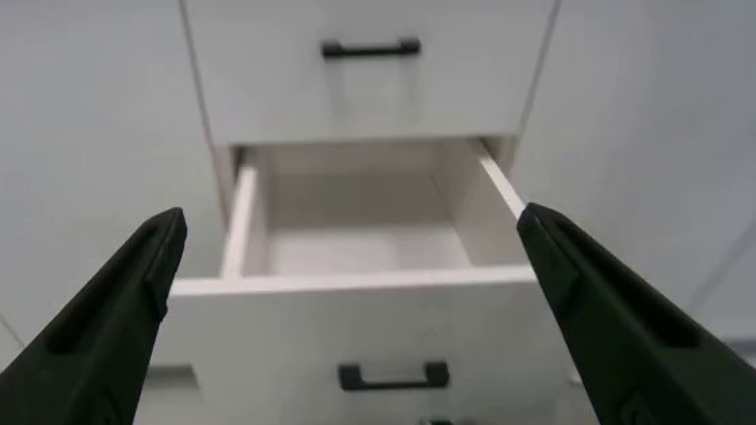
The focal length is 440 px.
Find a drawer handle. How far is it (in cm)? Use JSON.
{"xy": [335, 51], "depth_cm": 44.9}
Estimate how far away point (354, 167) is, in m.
0.755
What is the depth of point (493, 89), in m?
0.503
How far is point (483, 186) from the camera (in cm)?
55.8
